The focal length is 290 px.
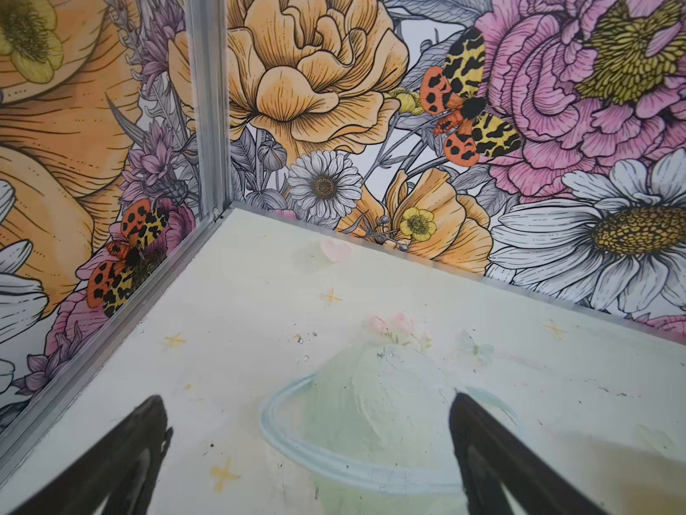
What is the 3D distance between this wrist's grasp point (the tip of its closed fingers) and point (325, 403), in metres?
0.224

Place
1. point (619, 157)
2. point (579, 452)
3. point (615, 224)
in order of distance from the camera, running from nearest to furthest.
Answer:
point (579, 452) → point (619, 157) → point (615, 224)

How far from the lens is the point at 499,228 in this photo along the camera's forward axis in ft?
1.580

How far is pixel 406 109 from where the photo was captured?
398 millimetres

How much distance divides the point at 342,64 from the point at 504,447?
0.413 meters

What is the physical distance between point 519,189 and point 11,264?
57.7 centimetres

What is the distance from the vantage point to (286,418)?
0.918 feet

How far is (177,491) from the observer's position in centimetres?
22.2

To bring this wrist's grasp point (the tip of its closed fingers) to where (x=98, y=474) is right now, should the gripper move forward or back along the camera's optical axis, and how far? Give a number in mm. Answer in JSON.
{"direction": "back", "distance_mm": 35}

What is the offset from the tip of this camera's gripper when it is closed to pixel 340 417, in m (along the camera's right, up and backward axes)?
(0.007, -0.100, -0.199)

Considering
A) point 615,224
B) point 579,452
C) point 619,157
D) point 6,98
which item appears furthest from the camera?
point 615,224

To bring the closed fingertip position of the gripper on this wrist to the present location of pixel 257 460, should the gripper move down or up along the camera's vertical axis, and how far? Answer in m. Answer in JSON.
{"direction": "down", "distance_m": 0.117}

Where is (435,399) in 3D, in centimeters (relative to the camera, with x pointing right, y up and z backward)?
(9.8, -14.4, -33.2)

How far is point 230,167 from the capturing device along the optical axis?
0.495 meters

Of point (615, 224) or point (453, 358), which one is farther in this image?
point (615, 224)

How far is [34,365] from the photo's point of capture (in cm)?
25.7

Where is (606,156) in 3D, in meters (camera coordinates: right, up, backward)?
(0.324, 0.117, -0.395)

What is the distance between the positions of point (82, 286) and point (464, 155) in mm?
501

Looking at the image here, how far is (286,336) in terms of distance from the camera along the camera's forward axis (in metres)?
0.342

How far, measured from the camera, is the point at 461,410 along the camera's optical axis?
9.6 centimetres

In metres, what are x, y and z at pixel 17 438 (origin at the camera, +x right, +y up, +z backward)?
(-0.299, -0.156, -0.236)

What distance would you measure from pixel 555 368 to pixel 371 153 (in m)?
0.361

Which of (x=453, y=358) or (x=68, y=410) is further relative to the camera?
(x=453, y=358)

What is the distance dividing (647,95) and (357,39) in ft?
1.066

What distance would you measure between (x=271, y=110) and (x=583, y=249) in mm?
513

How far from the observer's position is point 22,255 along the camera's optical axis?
21.7cm

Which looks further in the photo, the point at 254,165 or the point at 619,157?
the point at 254,165
